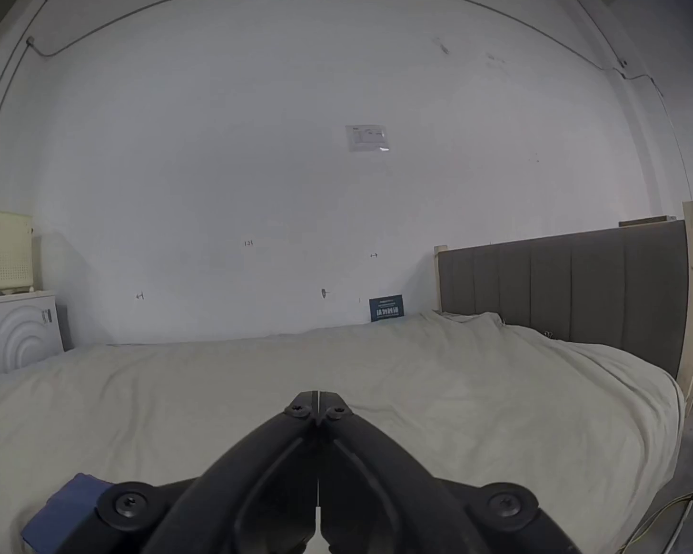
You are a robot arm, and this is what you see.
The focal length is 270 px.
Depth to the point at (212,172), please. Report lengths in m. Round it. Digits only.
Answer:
1.20
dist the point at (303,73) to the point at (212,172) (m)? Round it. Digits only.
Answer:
0.80
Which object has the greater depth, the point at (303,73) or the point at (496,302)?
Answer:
point at (303,73)
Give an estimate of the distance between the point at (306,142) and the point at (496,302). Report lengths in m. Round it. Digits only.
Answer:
1.15
